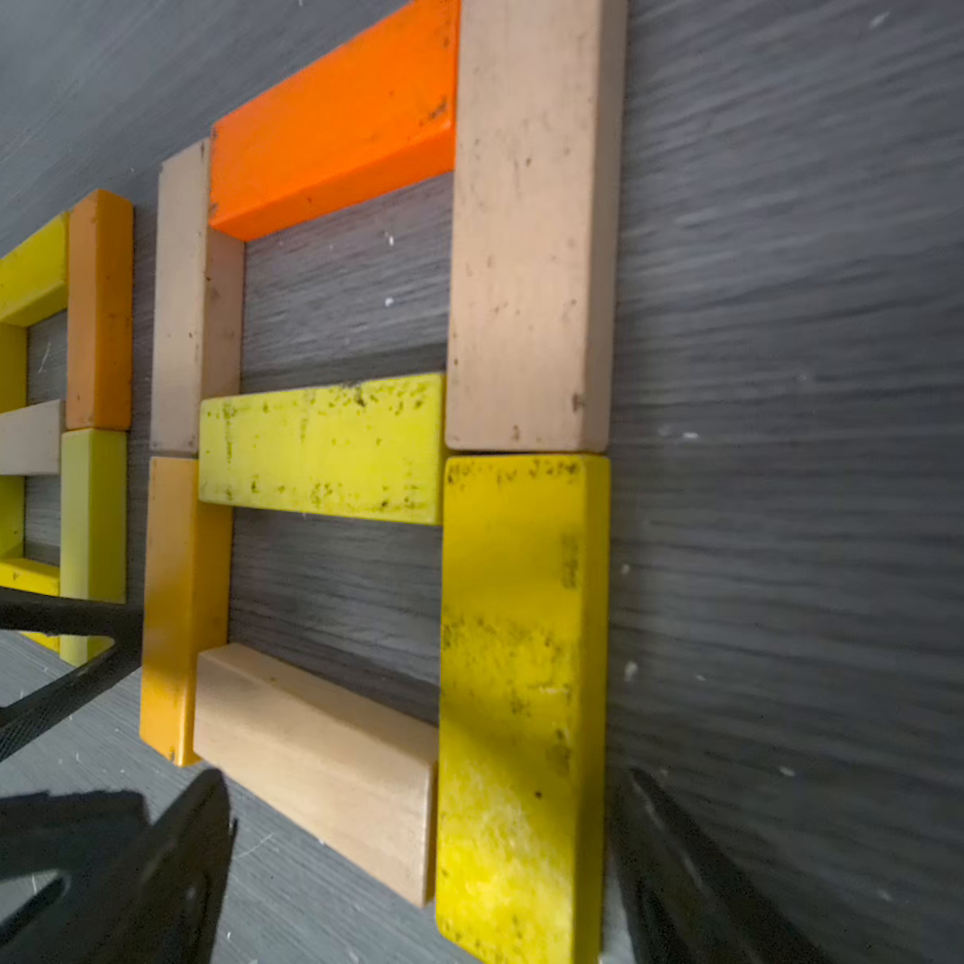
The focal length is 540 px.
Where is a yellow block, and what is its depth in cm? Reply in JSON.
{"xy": [525, 507], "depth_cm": 9.8}
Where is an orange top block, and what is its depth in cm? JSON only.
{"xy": [343, 135], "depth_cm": 12.7}
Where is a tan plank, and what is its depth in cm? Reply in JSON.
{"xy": [541, 55], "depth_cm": 9.7}
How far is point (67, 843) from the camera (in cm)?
10.0
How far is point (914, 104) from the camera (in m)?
0.076
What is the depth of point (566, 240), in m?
0.094
